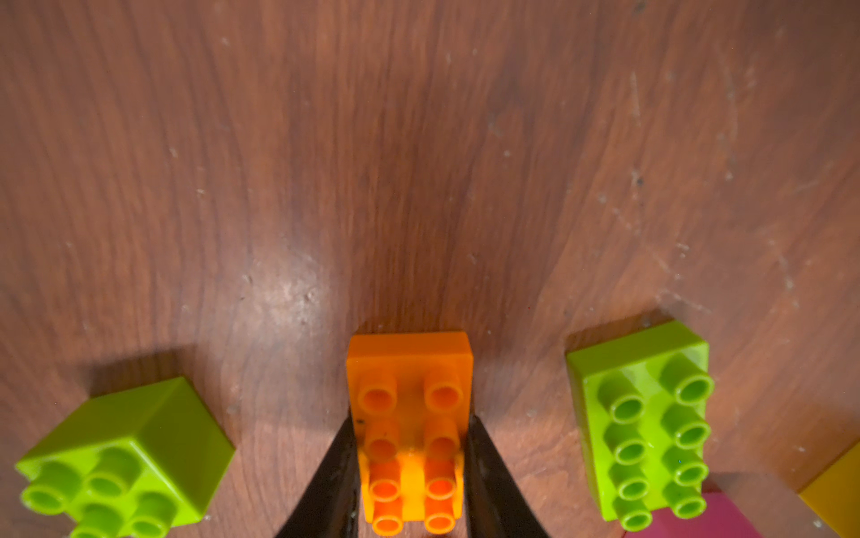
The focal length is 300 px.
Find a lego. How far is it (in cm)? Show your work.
Pixel: (407, 372)
Opposite edges: (356, 436), (467, 432)
Span in the image = sqrt((467 - 356)^2 + (436 - 432)^2) = 111 px
Physical span: about 3.0 cm
Distance = focal length * physical span / span in the image = 300 * 3.0 / 111 = 8.1 cm
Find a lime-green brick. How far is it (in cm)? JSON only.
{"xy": [640, 379], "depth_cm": 7.9}
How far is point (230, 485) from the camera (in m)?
0.104
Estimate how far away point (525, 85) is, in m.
0.061
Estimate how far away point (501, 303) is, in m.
0.080
